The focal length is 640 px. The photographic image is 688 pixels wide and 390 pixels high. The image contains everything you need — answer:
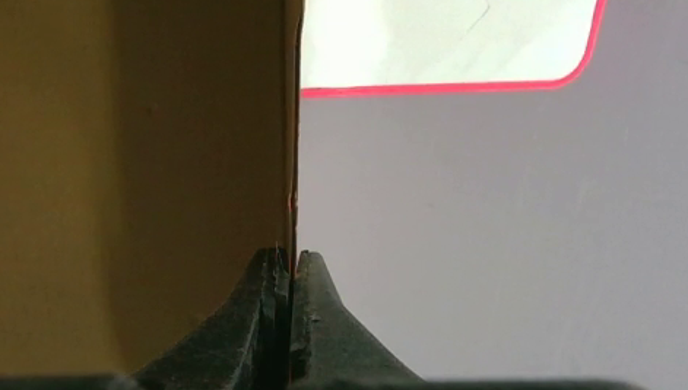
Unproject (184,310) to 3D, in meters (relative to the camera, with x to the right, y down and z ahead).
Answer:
(-0.045, 0.033, 0.179)

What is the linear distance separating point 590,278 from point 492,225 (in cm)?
8.5

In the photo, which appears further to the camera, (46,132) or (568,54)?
(568,54)

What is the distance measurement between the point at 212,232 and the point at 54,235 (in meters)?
0.043

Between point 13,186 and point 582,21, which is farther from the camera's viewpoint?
point 582,21

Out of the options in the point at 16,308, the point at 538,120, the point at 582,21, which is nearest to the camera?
the point at 16,308

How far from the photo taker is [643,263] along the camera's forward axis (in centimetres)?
48.6

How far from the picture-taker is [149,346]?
183 millimetres

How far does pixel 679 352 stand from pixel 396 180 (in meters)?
0.254

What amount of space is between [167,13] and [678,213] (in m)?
0.419

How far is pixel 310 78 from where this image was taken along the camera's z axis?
1.151 ft

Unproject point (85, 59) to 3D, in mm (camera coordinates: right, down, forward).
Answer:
(-65, -34, 156)

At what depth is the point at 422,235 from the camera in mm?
555

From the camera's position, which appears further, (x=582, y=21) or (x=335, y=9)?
(x=582, y=21)

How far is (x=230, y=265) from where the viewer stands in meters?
0.173

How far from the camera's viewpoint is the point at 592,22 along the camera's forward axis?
1.290 feet

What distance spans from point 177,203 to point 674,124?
387 millimetres

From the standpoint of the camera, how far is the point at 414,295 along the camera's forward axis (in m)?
0.585

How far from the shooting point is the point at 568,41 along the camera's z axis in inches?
15.55

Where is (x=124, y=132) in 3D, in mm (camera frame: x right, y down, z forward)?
(-57, -16, 162)

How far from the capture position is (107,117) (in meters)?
0.160

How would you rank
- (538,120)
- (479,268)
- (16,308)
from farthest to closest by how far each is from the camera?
(479,268) → (538,120) → (16,308)

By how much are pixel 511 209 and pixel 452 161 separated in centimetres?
6.1
